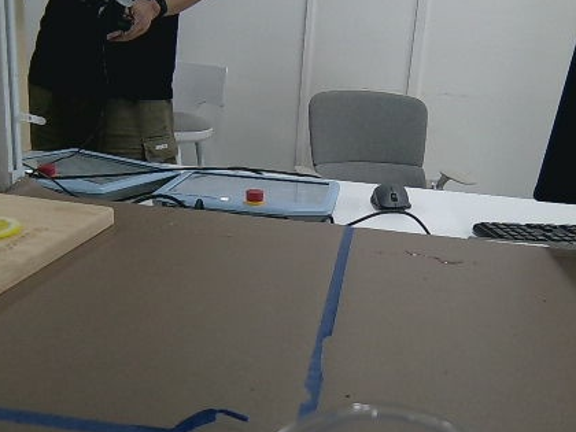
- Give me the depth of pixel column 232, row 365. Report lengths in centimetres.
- 39.1cm
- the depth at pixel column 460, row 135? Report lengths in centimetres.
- 252.9cm
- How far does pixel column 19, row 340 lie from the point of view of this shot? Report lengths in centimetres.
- 40.4cm
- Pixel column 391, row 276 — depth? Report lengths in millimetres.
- 553mm
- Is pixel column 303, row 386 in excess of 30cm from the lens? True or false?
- true
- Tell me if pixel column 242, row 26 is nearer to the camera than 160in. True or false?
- true
